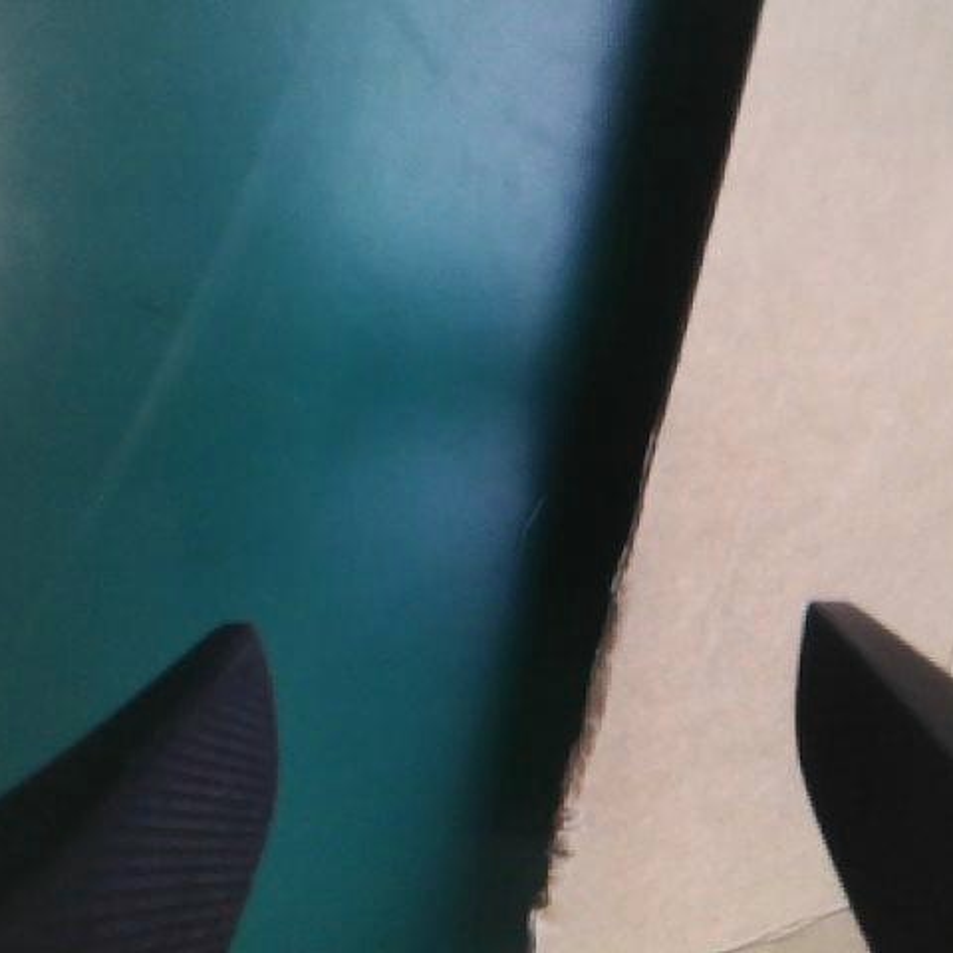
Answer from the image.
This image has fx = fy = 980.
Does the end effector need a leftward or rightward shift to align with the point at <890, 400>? Looks like right.
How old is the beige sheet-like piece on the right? Can't tell from the photo.
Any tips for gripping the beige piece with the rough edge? Grip gently by its edge, avoid crushing it.
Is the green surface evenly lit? No, it has blurry bright reflections.
